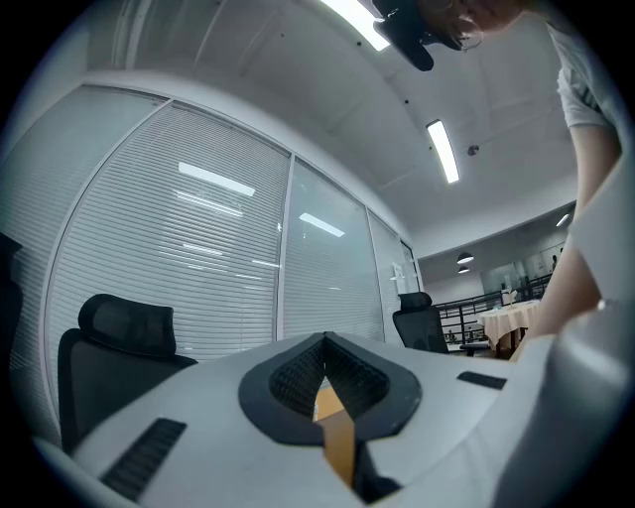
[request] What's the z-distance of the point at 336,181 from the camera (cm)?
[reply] 146.8 cm from the camera.
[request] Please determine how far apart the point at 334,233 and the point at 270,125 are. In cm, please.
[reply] Roughly 116.7 cm in a straight line.
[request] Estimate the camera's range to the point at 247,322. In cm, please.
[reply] It's about 59.6 cm away.
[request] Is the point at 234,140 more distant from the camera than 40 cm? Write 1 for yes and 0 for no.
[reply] 1
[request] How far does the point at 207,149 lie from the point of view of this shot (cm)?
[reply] Looks like 65.4 cm.
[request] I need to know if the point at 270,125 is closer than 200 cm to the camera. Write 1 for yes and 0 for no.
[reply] 1
